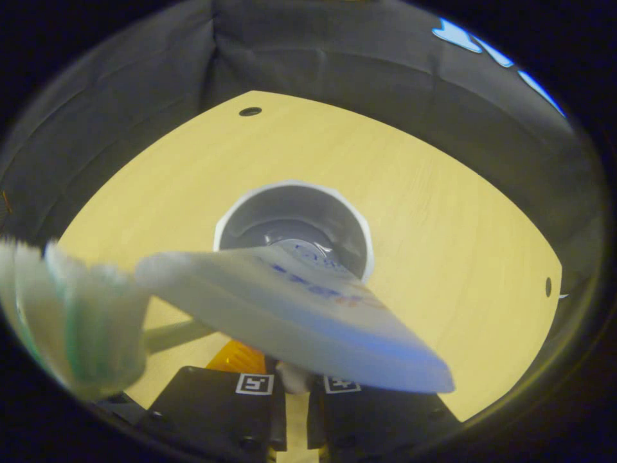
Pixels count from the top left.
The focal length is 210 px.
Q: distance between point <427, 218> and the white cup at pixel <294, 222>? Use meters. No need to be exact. It comes to 0.21 meters.
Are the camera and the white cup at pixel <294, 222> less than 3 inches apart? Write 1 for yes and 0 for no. 0
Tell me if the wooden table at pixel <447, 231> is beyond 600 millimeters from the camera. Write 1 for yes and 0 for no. 0
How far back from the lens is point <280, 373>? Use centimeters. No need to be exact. It's 6 centimeters away.
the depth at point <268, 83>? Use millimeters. I'd say 500 millimeters.
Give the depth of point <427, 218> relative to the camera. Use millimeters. Depth: 253 millimeters.
